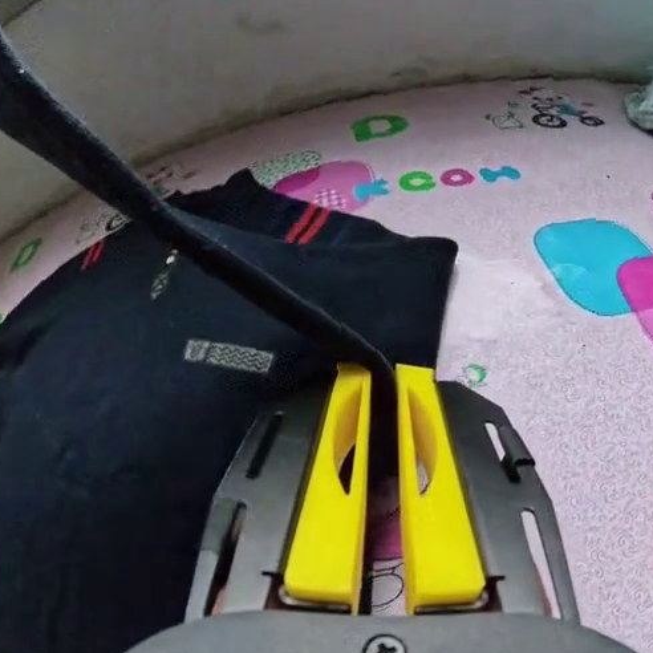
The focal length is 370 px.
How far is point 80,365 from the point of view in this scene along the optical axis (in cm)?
40.7

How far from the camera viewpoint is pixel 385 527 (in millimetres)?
233

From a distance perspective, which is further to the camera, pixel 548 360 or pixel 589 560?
pixel 548 360

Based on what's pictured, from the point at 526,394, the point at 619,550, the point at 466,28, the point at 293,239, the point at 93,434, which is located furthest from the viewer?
the point at 466,28

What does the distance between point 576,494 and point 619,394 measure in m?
0.097

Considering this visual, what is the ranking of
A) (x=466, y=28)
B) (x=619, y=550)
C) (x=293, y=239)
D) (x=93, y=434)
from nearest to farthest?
(x=619, y=550) < (x=93, y=434) < (x=293, y=239) < (x=466, y=28)

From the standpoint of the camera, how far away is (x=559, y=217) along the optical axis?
0.378m

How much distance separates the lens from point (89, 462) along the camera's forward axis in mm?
323

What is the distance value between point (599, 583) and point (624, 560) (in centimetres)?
2.6

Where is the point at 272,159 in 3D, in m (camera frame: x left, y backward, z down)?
(0.095, -0.597, -0.276)

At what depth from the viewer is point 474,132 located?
0.531 meters

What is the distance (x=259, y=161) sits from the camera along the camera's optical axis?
0.606 m

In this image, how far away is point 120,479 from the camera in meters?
0.303

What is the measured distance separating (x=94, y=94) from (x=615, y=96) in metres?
1.086

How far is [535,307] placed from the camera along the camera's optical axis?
12.31 inches

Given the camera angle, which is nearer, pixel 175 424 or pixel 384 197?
pixel 175 424

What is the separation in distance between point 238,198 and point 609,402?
1.652 feet

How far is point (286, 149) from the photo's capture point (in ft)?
2.007

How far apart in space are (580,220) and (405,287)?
24.3cm

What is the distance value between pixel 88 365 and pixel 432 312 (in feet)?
1.286

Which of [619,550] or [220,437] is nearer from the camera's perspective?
[619,550]

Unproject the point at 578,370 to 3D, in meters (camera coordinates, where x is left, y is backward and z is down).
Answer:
(-0.209, -0.265, 0.034)

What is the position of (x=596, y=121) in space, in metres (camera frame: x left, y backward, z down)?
(-0.471, -0.512, -0.392)
